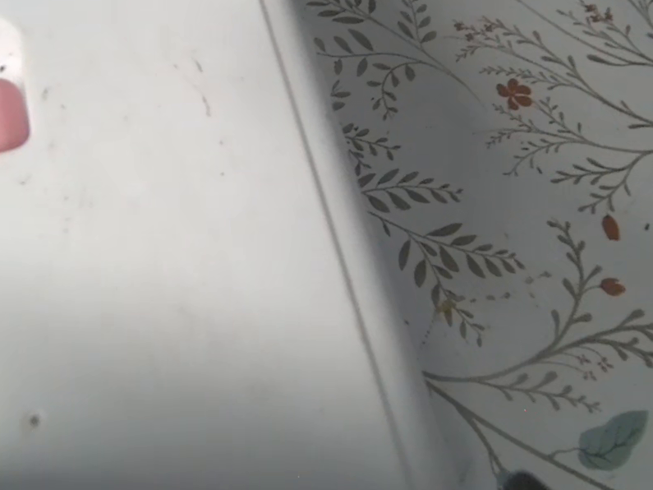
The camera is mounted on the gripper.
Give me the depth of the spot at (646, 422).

235 millimeters

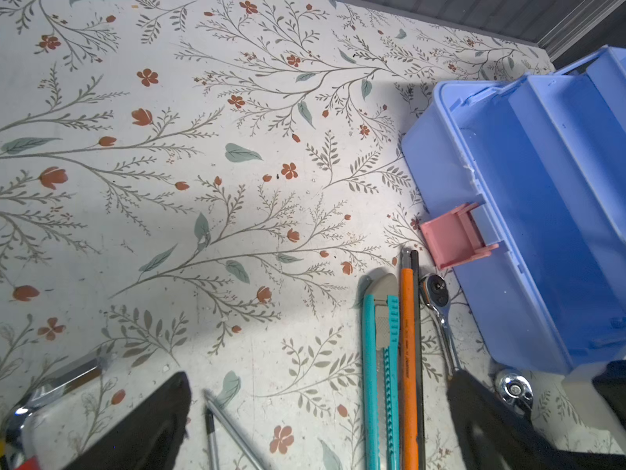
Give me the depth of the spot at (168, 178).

214 millimeters

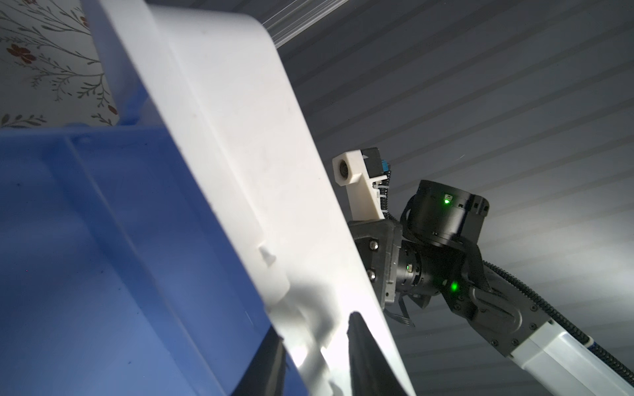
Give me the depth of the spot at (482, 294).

226 millimeters

